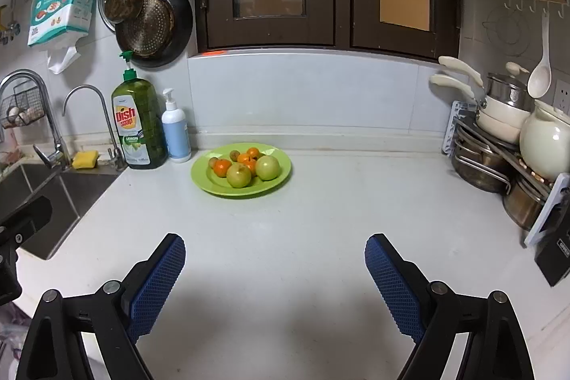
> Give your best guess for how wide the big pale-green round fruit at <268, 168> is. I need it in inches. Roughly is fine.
2 in
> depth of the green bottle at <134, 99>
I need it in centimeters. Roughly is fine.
48 cm
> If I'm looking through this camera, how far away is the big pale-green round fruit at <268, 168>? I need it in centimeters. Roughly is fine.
49 cm
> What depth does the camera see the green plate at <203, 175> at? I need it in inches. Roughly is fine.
21 in
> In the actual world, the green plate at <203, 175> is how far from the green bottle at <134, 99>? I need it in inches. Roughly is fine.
9 in
